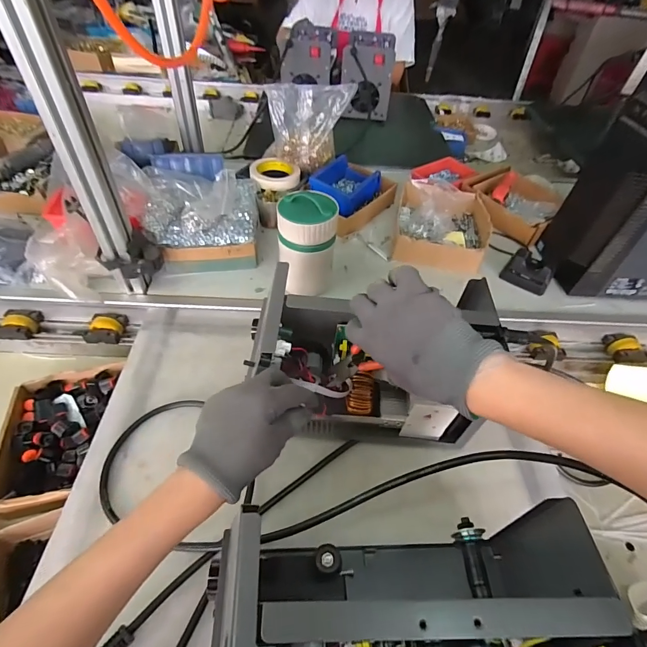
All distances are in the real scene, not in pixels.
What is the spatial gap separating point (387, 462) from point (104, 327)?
0.500 metres

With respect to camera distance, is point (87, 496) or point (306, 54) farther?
point (306, 54)

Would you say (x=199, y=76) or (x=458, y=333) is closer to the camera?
(x=458, y=333)

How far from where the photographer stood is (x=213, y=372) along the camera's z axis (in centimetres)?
54.4

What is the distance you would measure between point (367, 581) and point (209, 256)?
528mm

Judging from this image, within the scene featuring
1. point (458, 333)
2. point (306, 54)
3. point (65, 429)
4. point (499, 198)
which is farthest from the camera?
point (306, 54)

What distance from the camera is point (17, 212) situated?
0.723 metres

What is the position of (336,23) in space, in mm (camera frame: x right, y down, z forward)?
(52, -1187, 1479)

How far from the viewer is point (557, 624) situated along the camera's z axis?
10.42 inches

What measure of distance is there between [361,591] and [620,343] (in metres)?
0.621

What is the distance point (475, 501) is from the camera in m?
0.464

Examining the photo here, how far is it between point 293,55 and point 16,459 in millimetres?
1222

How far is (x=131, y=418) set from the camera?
0.500 m

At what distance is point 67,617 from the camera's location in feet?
0.763

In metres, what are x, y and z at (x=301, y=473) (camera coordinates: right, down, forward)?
(-0.027, 0.187, 0.467)

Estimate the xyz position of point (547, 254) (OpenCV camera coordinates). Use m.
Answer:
(0.465, -0.144, 0.776)

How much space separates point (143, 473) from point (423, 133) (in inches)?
47.94

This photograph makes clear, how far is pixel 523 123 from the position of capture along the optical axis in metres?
1.485

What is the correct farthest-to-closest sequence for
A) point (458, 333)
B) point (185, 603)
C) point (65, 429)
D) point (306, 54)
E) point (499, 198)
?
point (306, 54) → point (499, 198) → point (65, 429) → point (185, 603) → point (458, 333)

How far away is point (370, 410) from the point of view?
1.544ft

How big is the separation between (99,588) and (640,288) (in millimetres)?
890

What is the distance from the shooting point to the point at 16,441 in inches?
19.39
